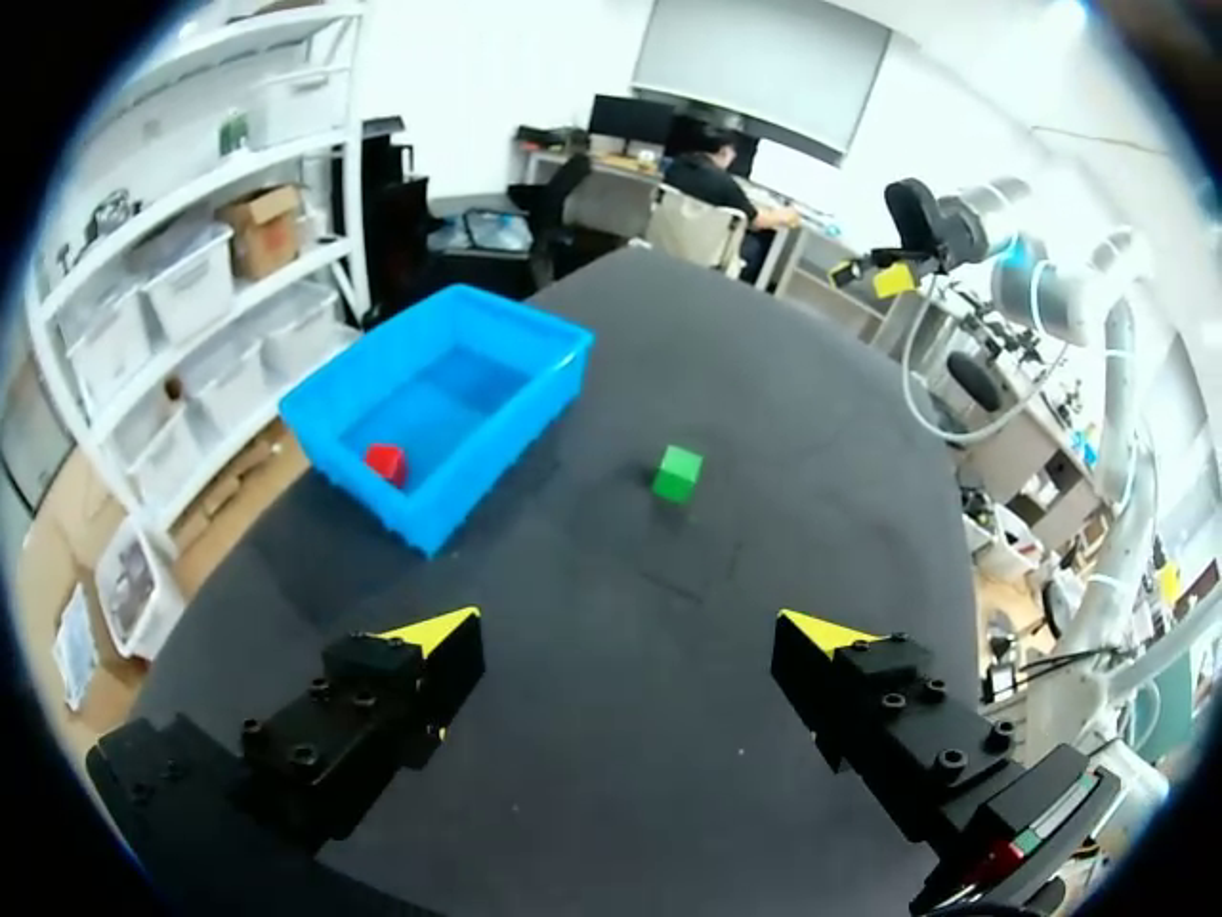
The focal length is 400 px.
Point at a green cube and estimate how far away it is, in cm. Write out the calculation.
Position in the image: (676, 478)
Edges: (668, 500), (687, 452)
Apparent span = sqrt((687 - 668)^2 + (500 - 452)^2) = 52 px
True span: about 4.2 cm
Depth = focal length * true span / apparent span = 400 * 4.2 / 52 = 32.3 cm
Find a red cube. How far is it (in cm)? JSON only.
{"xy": [388, 459], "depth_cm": 25.6}
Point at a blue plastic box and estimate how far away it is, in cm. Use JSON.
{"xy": [455, 383], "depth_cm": 36.6}
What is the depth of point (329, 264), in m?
1.08
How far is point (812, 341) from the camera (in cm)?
63.4
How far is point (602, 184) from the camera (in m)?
2.48
